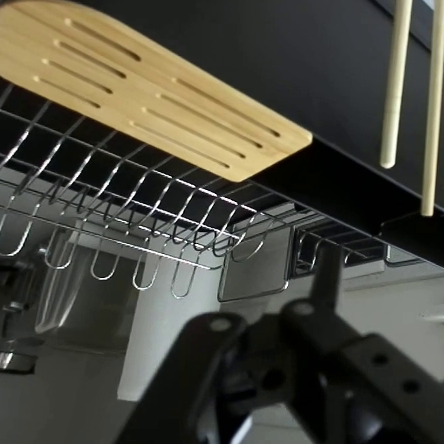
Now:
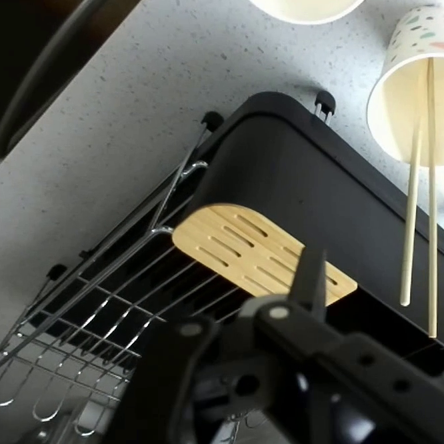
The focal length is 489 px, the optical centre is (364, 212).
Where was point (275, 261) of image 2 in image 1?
[173, 102]
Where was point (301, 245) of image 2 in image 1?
[205, 76]
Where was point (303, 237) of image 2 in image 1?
[209, 60]
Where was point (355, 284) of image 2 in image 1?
[309, 135]
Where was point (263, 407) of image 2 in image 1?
on the gripper
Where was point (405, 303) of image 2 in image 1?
[387, 164]
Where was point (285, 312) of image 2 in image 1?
on the gripper
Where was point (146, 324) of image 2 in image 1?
[89, 157]
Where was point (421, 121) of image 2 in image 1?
out of view
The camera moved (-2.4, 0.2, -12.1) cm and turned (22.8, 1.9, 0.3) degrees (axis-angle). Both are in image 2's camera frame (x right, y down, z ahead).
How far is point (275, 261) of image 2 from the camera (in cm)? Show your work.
In image 1: (173, 102)
Lens distortion: small
Corrected for the turn = (173, 102) rotated by (-22.8, -1.9, -0.3) degrees = (156, 300)
Shift in x = 156 - 275 = -119 px
Pixels from centre = 156 - 364 = -208 px
Depth = (focal length * move right - pixels from centre * move ahead) / shift = (489 * (-2.4) - (-208) * (-12.1)) / (-119) = (-1173.6 - 2516.8) / (-119) = -3690.4 / (-119) = 31.0 cm
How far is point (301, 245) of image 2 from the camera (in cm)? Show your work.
In image 1: (205, 76)
Lens distortion: small
Corrected for the turn = (205, 76) rotated by (-22.8, -1.9, -0.3) degrees = (191, 275)
Shift in x = 191 - 301 = -110 px
Pixels from centre = 191 - 364 = -173 px
Depth = (focal length * move right - pixels from centre * move ahead) / shift = (489 * (-2.4) - (-173) * (-12.1)) / (-110) = (-1173.6 - 2093.3) / (-110) = -3266.9 / (-110) = 29.7 cm
